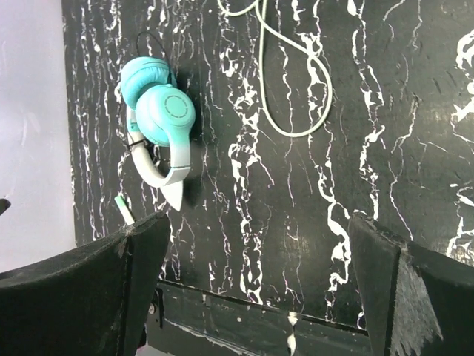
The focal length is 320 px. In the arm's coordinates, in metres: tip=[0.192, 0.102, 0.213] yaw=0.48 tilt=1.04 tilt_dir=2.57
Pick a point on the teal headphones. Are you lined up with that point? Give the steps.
Teal headphones: pixel (161, 109)
Where the gripper would land, going straight down: (399, 194)
Offset right in the image ≈ -0.295 m
Offset up in the image ≈ 0.109 m
Image right, in the arm's axes = (cos(yaw), sin(yaw)) = (cos(0.48), sin(0.48)) = (0.887, 0.462)
Image up, in the arm's axes = (-sin(yaw), cos(yaw)) = (-0.462, 0.887)
Move = offset right * image right + offset up * image up = -0.295 * (0.887, 0.462) + 0.109 * (-0.462, 0.887) = (-0.312, -0.040) m
Target = tip + move = (0.192, 0.102) + (-0.312, -0.040) = (-0.120, 0.062) m
Length of the move = sqrt((-0.312)^2 + (-0.040)^2) = 0.315 m
Lined up (within 0.02 m)? 0.315 >= 0.02, so no
